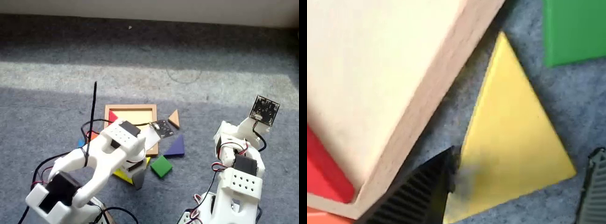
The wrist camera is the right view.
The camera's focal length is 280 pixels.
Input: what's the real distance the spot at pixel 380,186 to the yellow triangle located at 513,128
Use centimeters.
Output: 6.2 centimeters
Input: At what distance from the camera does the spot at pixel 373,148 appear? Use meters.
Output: 0.114 meters
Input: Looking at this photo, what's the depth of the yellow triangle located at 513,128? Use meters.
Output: 0.103 meters
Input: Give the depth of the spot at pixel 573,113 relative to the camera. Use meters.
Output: 0.107 meters
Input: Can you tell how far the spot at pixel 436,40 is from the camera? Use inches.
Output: 3.5 inches
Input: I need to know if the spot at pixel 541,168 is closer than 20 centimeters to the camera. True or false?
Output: true
